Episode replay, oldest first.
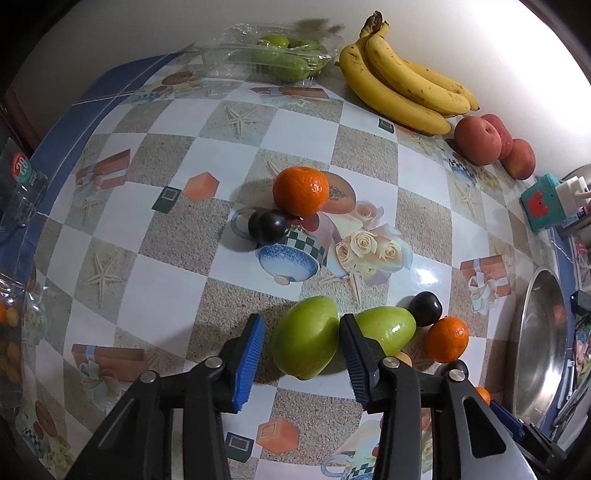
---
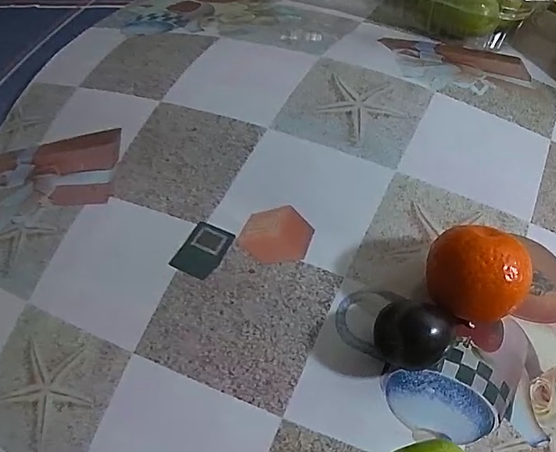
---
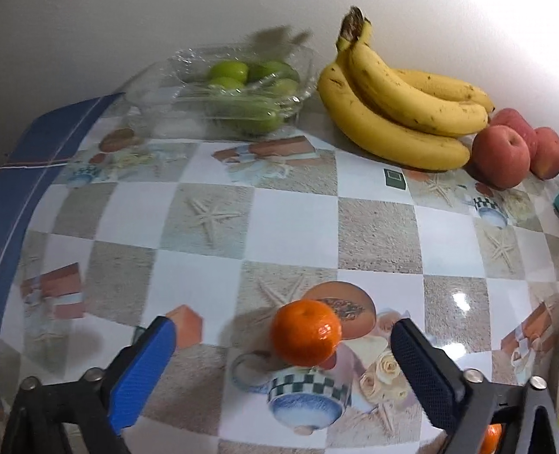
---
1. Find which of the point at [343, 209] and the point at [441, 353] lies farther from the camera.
the point at [343, 209]
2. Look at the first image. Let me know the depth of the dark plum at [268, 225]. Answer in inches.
approx. 5.7 inches
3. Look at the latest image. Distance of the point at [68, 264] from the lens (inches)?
approx. 7.0 inches
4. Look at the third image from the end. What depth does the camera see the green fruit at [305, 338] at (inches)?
approx. 4.3 inches
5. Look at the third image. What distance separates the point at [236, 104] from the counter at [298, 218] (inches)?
approx. 4.7 inches
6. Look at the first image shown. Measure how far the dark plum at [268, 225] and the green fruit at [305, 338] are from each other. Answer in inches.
approx. 2.9 inches
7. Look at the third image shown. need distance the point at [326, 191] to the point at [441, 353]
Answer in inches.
approx. 6.3 inches
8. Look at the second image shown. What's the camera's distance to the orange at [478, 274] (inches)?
approx. 6.1 inches
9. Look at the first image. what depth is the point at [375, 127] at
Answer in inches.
approx. 8.4 inches
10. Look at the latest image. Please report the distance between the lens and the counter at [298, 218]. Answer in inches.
approx. 7.9 inches
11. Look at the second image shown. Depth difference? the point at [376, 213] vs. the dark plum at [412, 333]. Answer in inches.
approx. 2.2 inches
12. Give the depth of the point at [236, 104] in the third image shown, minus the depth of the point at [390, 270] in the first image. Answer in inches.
2.1 inches
